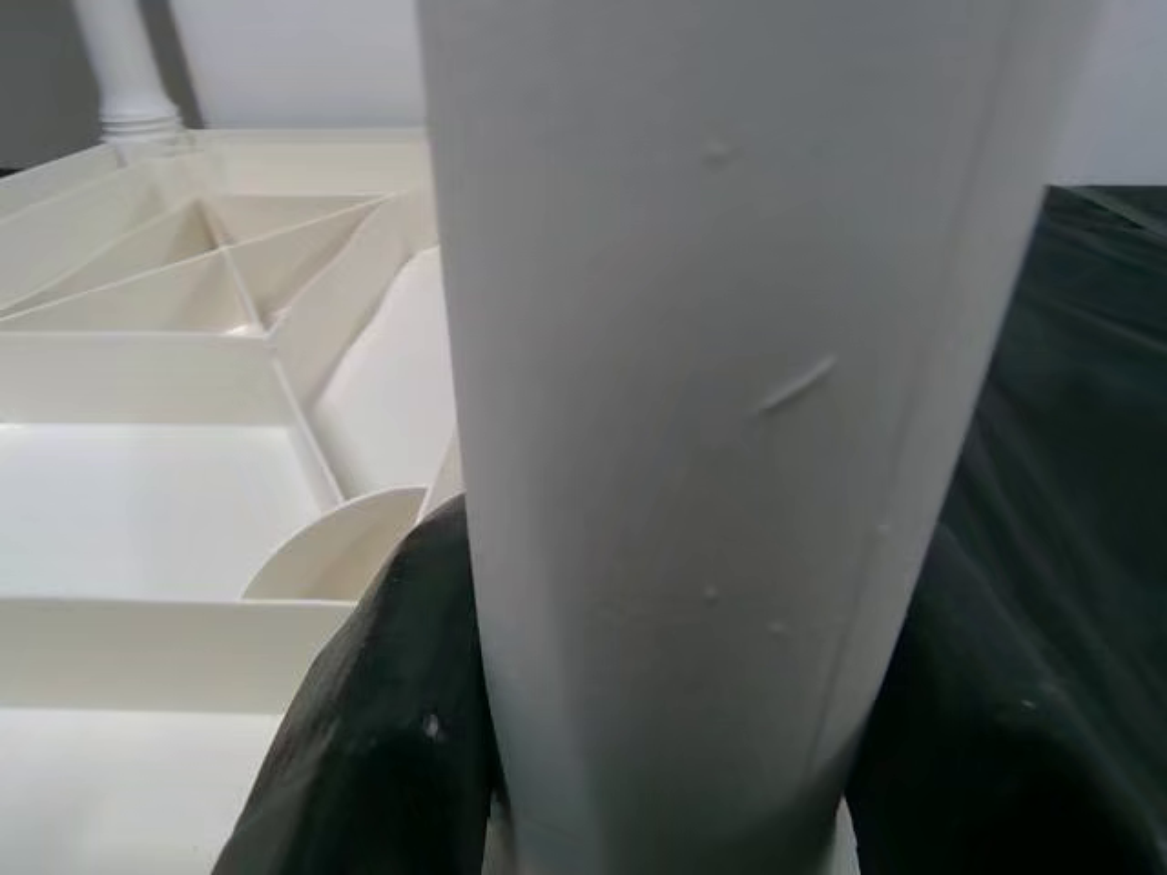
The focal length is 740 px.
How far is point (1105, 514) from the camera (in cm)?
22.4
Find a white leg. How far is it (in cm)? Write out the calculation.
Position in the image: (139, 113)
Endpoints: (96, 76), (154, 62)
Size in pixels = √((154 - 96)² + (76 - 62)²) = 60 px
Physical size ≈ 3.5 cm
Distance = focal length × physical size / size in pixels = 740 × 3.5 / 60 = 43.2 cm
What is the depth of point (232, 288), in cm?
33.1
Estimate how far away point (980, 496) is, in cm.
23.3
